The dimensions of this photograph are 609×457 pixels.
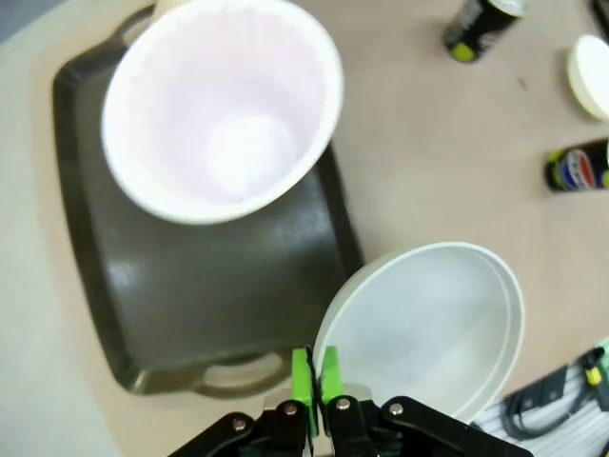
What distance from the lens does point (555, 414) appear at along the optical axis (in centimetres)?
48.5

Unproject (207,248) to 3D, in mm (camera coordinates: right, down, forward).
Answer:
(-94, 15, 328)

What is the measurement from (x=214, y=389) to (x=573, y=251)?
440 mm

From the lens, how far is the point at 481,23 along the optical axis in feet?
0.80

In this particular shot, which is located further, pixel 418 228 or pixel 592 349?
pixel 592 349

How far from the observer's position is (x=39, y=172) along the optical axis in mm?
322

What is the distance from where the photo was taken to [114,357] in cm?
31.6

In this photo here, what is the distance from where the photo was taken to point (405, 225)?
0.33m

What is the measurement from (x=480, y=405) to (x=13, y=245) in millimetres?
501

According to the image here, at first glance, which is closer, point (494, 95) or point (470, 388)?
point (470, 388)

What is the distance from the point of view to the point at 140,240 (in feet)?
1.07

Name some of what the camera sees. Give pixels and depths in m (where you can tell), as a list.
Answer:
- red cup [224,104]
- white bowl [429,323]: 0.156 m

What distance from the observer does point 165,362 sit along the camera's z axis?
1.095 ft

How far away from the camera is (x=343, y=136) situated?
327 millimetres

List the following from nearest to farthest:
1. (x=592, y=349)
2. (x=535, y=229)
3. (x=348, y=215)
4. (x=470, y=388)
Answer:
(x=470, y=388) → (x=348, y=215) → (x=535, y=229) → (x=592, y=349)

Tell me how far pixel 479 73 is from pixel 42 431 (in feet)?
2.48

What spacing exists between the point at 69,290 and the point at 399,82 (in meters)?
0.43

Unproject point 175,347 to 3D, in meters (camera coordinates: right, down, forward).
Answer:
(-0.135, 0.120, 0.333)
